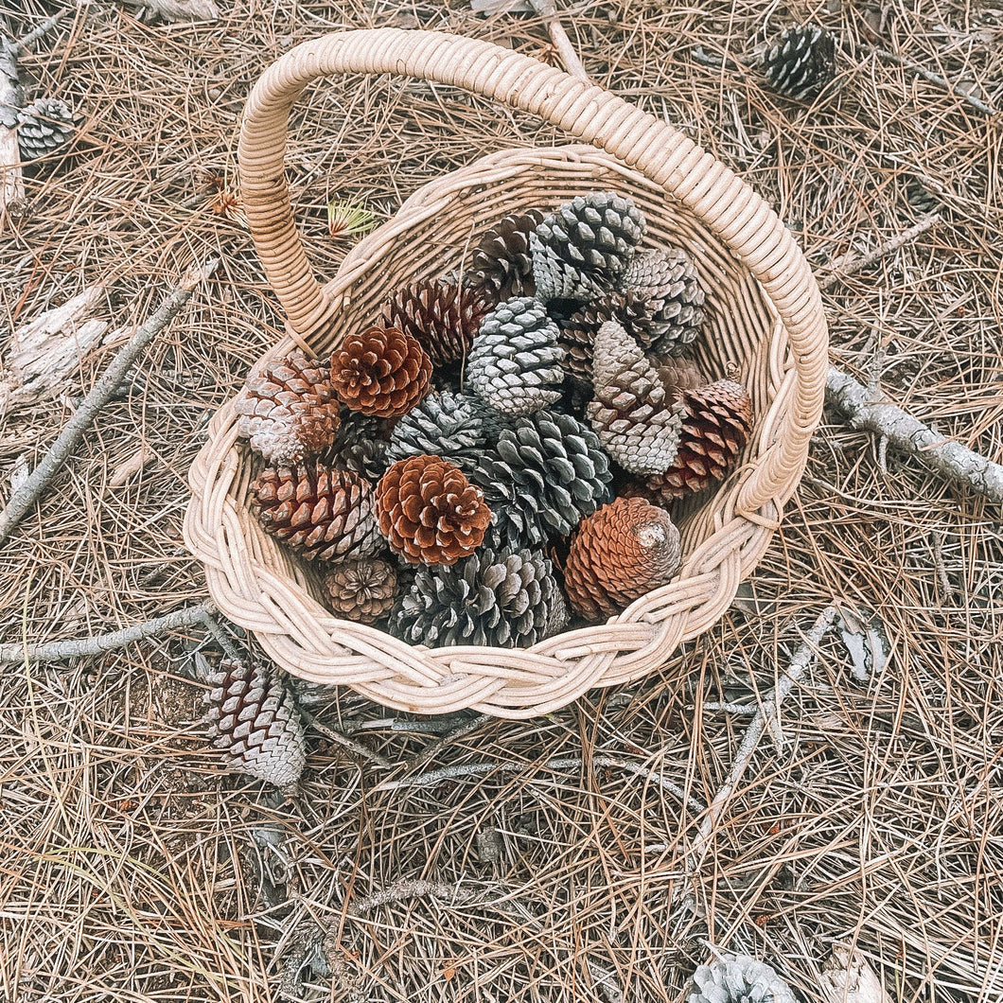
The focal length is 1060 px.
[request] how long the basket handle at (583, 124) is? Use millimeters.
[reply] That's around 289 mm.
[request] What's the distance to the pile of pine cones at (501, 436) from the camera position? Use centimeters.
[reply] It's roughly 62.4 cm from the lens.
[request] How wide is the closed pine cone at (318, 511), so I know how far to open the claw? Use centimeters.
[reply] Best guess: 5.3 cm.
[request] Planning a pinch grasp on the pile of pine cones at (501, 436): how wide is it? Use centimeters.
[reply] Close to 27.7 cm.
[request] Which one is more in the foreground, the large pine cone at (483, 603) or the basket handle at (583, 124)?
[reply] That would be the basket handle.
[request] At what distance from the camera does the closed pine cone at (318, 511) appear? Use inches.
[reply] Somewhere near 23.7 in.
